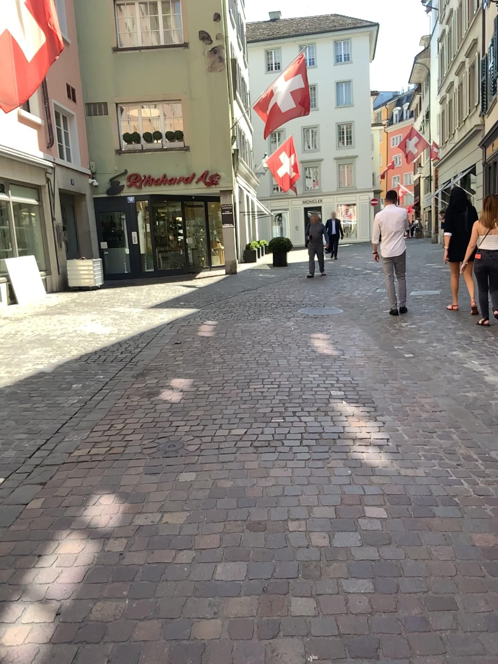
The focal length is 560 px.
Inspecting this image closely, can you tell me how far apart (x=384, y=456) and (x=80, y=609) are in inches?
72.6

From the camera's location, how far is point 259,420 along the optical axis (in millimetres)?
3879

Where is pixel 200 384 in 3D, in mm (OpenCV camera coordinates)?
(-441, 472, 4867)

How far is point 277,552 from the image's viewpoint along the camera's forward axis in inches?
90.4

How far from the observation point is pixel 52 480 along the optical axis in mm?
3158

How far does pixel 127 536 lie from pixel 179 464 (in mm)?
774

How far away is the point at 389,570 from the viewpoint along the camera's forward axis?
7.04 ft

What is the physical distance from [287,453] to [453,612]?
147 cm

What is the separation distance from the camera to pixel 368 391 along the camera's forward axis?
443cm

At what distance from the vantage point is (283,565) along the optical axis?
221 cm

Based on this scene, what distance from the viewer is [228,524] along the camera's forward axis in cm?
254

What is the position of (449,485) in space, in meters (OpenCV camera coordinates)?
(1.01, 0.79, 2.83)

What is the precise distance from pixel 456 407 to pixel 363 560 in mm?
2114

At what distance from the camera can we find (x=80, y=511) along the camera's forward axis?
9.06 feet

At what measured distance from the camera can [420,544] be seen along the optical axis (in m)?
2.31

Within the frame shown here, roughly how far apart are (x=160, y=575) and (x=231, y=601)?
1.09 feet

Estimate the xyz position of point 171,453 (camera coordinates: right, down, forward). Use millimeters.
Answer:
(-482, 757, 3395)
